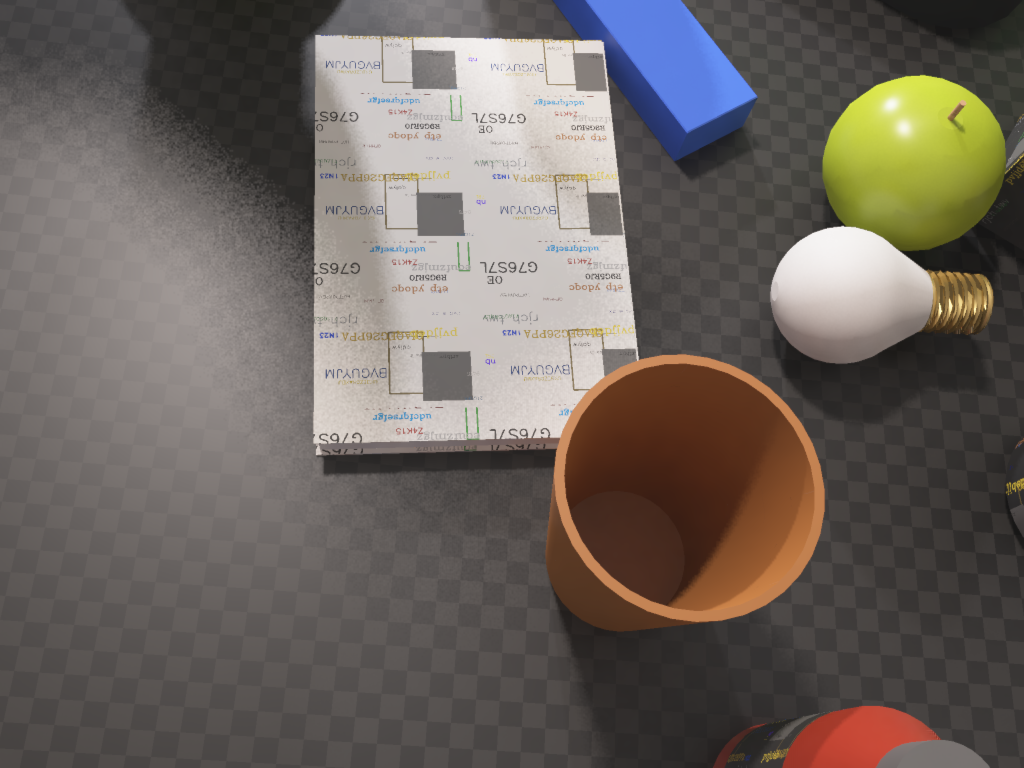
Q: is the spot at (262,221) closer than 26 centimetres to the camera
Reply YES or NO.
A: NO.
Q: Could you estimate how far the cup located at (680,497) is from the camera? Roughly is fine.
A: Around 40 centimetres.
Q: Camera-to-book located at (463,242) range? Roughly is fine.
A: Around 44 centimetres.
Q: What's nearer the camera in this picture, the spot at (736,467) or the spot at (948,143)?
A: The spot at (736,467).
